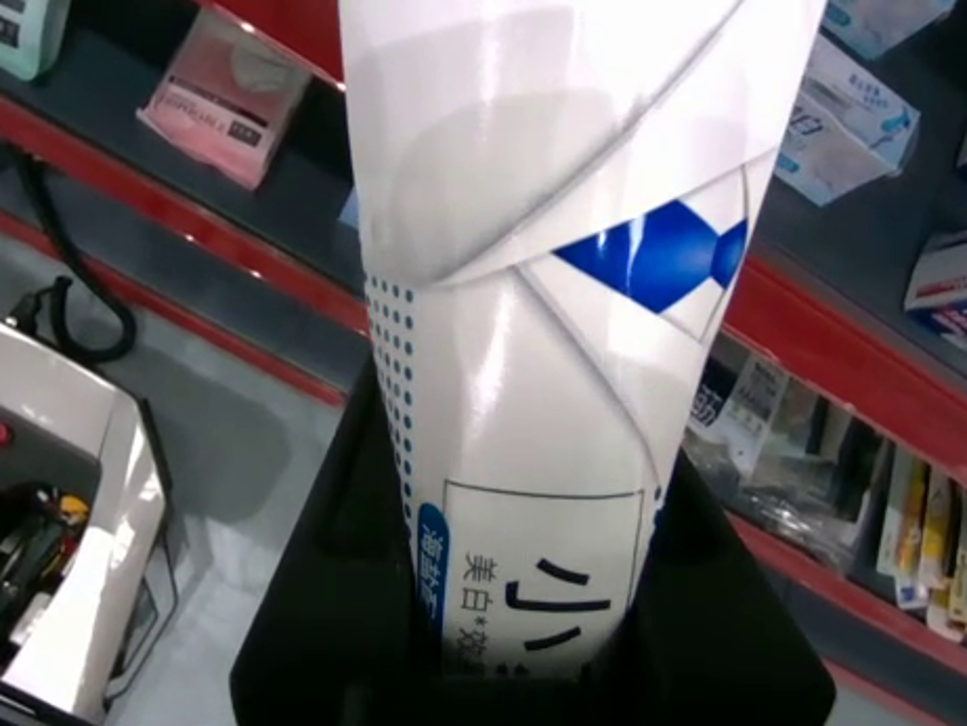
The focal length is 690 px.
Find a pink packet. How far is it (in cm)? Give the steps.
Location: (219, 108)
Opposite edges: (171, 64), (282, 132)
Apparent size = sqrt((282 - 171)**2 + (132 - 64)**2) = 130 px
Physical size ~ 11.6 cm
Depth = focal length * physical size / apparent size = 690 * 11.6 / 130 = 61.6 cm
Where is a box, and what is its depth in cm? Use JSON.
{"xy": [852, 122], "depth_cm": 27.0}
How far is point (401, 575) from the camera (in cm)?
7.8
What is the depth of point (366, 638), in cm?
7.2
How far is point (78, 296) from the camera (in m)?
1.090
